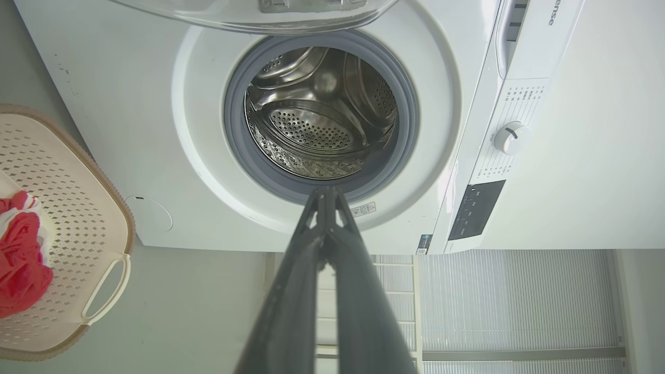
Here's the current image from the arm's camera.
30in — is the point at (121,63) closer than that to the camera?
yes
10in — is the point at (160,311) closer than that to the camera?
no
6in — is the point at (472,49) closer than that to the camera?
no
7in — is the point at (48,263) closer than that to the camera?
no
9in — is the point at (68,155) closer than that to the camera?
no
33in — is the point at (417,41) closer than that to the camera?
yes
